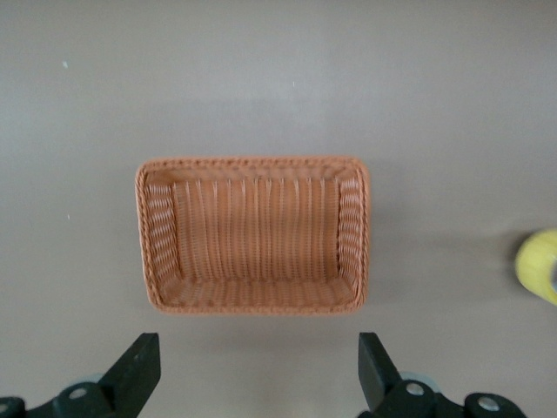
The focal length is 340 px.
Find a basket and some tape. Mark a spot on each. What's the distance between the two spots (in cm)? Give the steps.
Basket: pixel (253, 165), depth ≈ 48.6 cm
Tape: pixel (540, 266), depth ≈ 50.3 cm
Difference in the image plane ≈ 45.4 cm
Depth difference = 50.3 - 48.6 = 1.7 cm
Distance = sqrt(difference in the image plane^2 + depth difference^2) = sqrt(45.4^2 + 1.7^2) = 45.4 cm
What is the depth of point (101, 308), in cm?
58.4
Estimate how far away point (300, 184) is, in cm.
54.2
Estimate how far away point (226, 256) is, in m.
0.567
